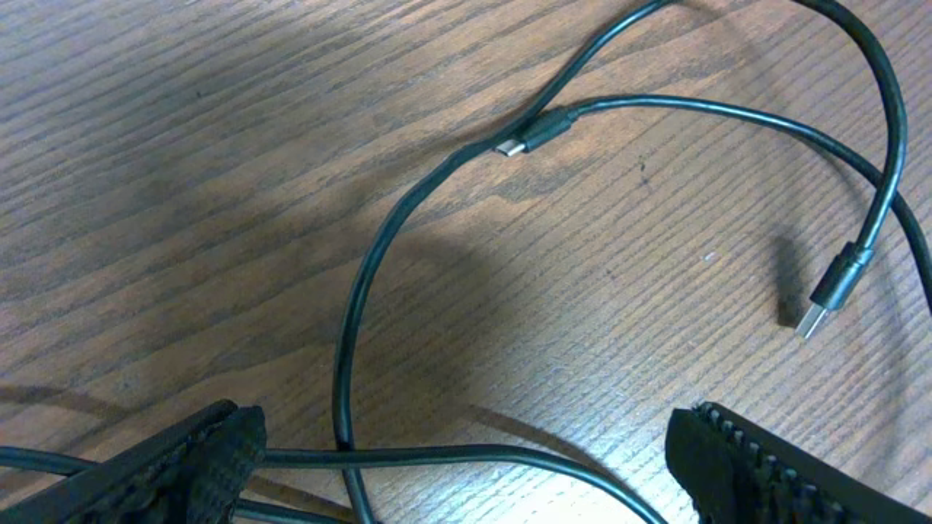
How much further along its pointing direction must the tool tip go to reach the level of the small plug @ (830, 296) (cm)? 6.6 centimeters forward.
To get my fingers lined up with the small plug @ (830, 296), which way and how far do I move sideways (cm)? Something like 12.2 centimeters right.
